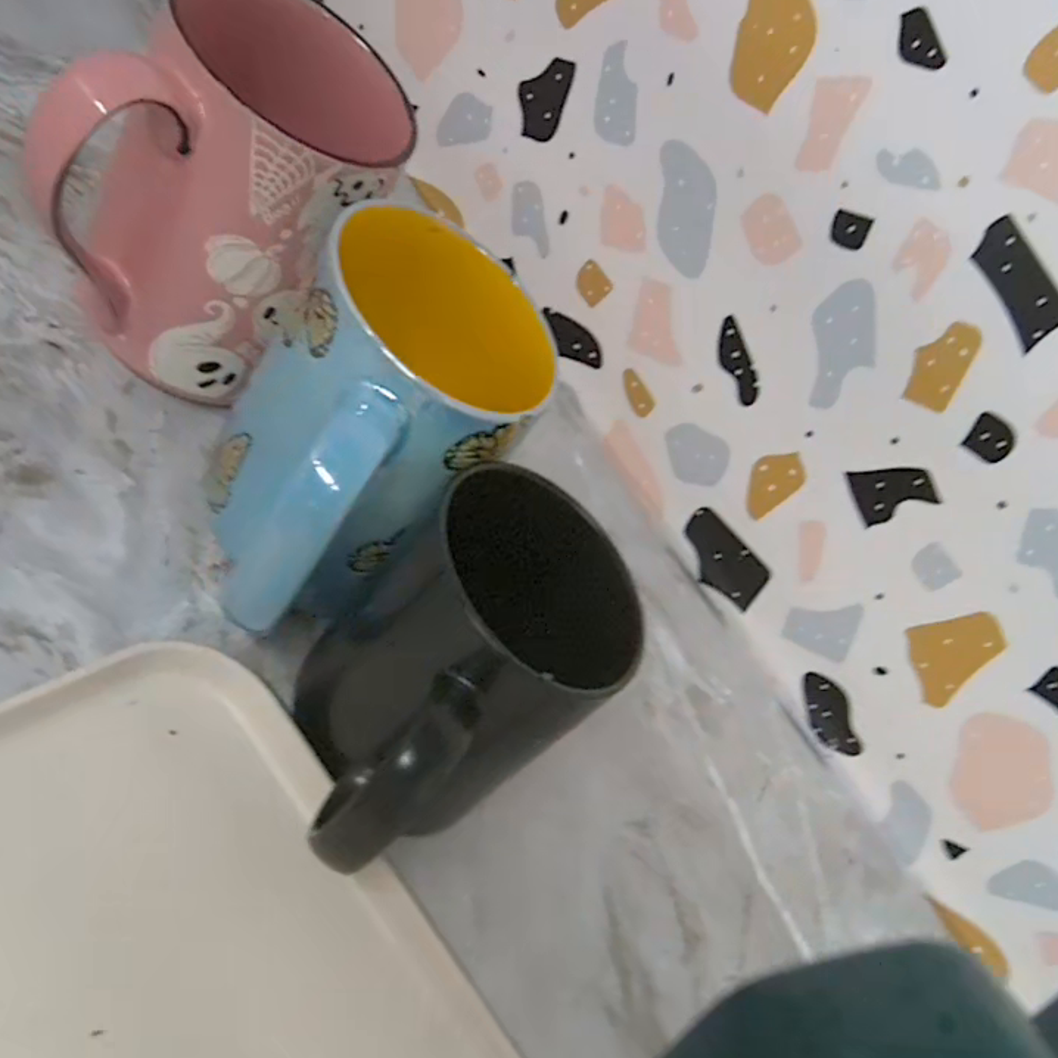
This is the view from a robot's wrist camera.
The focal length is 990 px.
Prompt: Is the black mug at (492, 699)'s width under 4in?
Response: yes

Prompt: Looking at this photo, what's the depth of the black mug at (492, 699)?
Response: It's 28.6cm away.

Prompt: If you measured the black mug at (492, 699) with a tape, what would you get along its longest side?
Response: Approximately 11.7cm.

